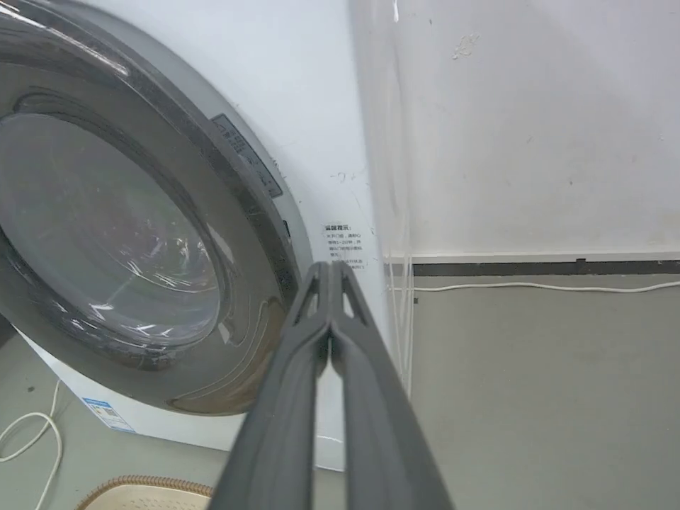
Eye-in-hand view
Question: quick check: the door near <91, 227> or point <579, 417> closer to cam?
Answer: The door near <91, 227>

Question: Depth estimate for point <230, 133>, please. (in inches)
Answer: About 9.5 in

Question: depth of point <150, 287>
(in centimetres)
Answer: About 44.4 cm

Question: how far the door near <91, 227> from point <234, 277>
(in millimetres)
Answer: About 239 mm

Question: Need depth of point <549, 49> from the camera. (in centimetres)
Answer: About 62.5 cm

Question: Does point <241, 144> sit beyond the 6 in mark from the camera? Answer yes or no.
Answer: Yes

